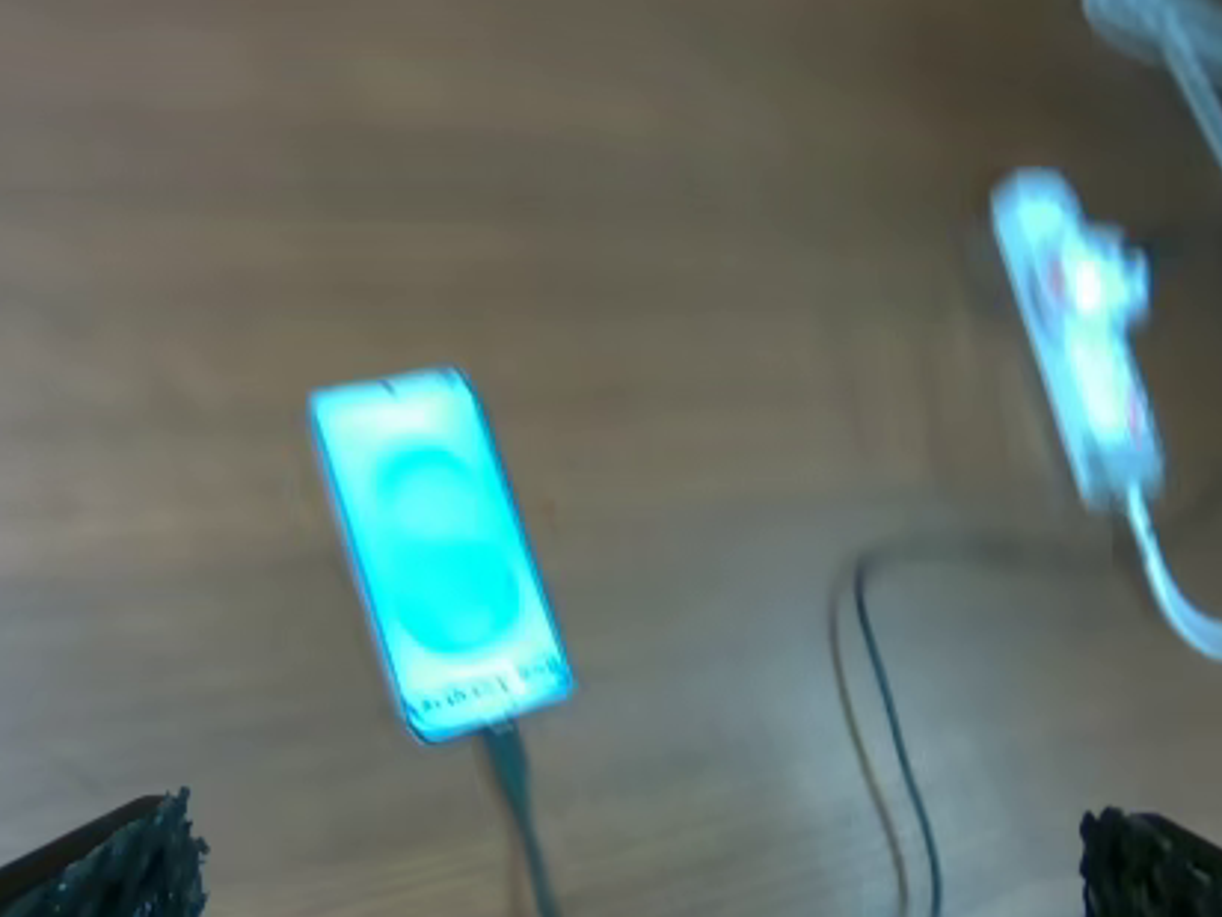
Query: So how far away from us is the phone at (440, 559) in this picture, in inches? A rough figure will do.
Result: 15 in from the camera.
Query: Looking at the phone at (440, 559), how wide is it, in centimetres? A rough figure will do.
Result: I'd say 7 cm.
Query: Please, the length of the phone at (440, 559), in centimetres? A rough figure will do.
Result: I'd put the phone at (440, 559) at 15 cm.
